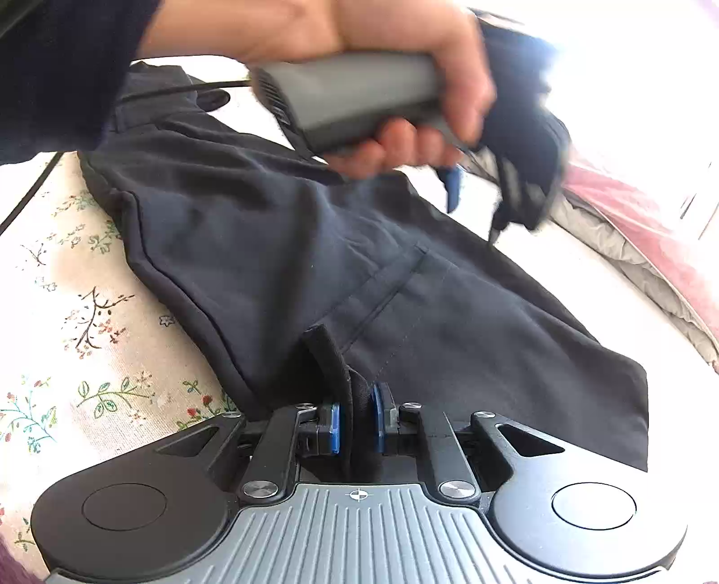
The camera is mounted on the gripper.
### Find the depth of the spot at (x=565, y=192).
48.2 centimeters, roughly.

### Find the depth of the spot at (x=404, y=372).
15.6 centimeters, roughly.

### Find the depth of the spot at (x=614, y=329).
31.6 centimeters, roughly.

